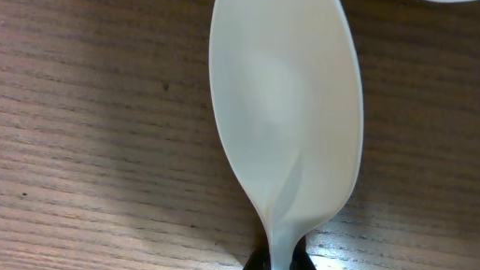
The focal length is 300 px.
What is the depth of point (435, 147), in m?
0.08
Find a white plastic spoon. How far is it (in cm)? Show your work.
Pixel: (286, 112)
Edge pixels: (228, 161), (361, 146)
Size in pixels = sqrt((361 - 228)**2 + (161 - 146)**2) = 134 px
Physical size ~ 3.5 cm
Depth = focal length * physical size / size in pixels = 300 * 3.5 / 134 = 7.8 cm
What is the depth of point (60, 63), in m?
0.07
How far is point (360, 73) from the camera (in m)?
0.07
